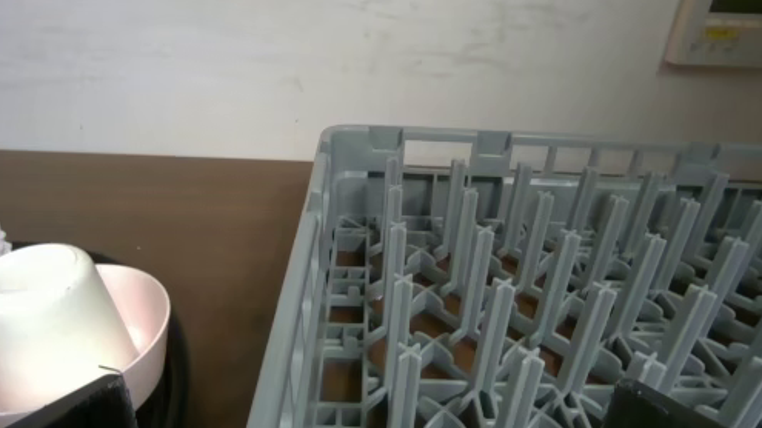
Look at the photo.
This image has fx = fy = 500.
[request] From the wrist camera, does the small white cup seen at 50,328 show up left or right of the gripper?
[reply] left
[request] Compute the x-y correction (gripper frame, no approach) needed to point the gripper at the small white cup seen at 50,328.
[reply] 17.1 cm to the left, 9.2 cm down
